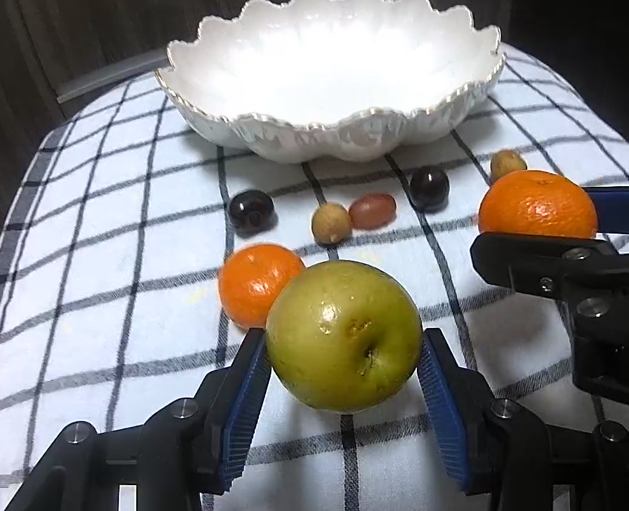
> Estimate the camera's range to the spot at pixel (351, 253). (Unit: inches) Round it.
8 inches.
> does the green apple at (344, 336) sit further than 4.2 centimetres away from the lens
Yes.
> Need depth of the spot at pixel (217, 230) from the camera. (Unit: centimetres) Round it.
23 centimetres.
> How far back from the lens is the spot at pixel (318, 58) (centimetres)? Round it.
36 centimetres.
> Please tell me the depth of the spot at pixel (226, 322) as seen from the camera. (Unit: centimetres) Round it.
19 centimetres.
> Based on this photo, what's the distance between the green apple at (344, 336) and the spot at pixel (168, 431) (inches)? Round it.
2 inches.
